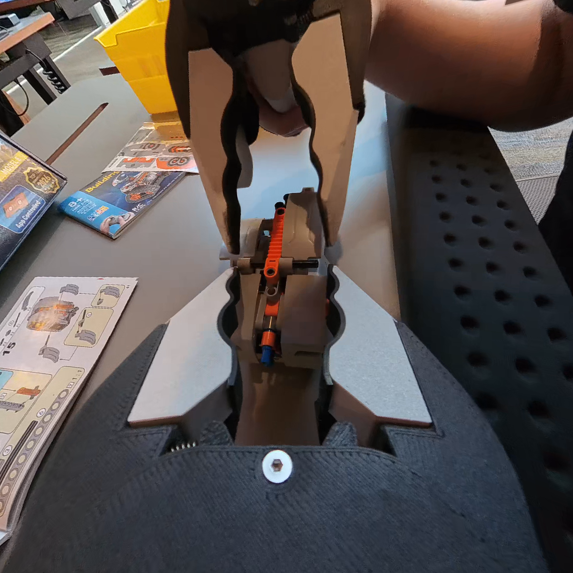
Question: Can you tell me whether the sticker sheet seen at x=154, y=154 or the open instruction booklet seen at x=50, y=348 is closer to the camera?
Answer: The open instruction booklet

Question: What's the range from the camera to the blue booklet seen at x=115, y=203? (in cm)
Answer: 31.1 cm

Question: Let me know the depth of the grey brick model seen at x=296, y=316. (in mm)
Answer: 139 mm

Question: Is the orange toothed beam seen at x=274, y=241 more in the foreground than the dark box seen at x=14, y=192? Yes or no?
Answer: Yes

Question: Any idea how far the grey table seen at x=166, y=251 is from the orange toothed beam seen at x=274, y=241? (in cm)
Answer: 15.2 cm

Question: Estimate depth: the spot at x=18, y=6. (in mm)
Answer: 1506 mm

